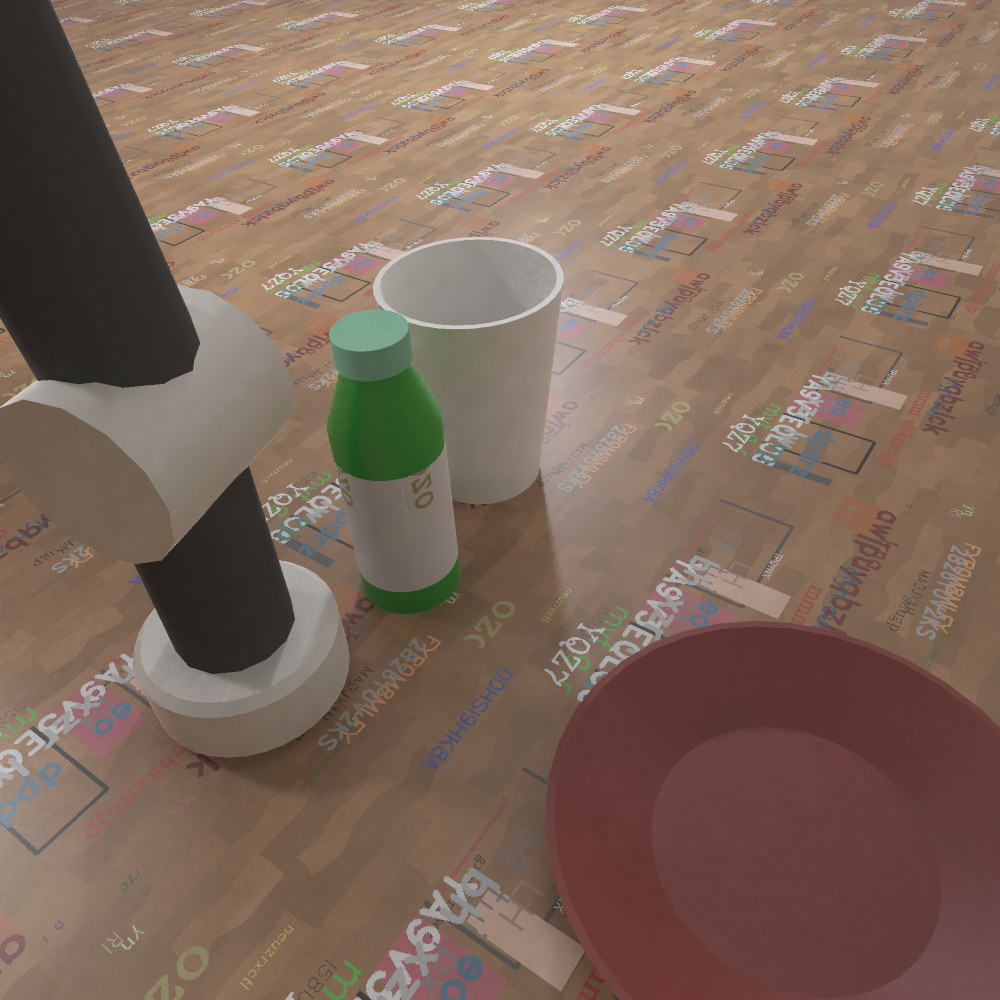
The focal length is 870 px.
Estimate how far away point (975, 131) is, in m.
0.797
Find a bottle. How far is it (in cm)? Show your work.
Pixel: (391, 465)
Endpoints: (336, 472), (445, 450)
Apparent size = √((445 − 336)² + (472 − 450)²) = 111 px
Physical size ≈ 4.5 cm
Depth = focal length × physical size ÷ apparent size = 870 × 4.5 ÷ 111 = 35.3 cm
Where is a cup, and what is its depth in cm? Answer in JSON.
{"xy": [485, 359], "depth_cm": 38.0}
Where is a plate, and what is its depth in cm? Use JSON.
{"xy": [779, 823], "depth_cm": 31.1}
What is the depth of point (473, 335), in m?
0.369
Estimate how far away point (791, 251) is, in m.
0.641
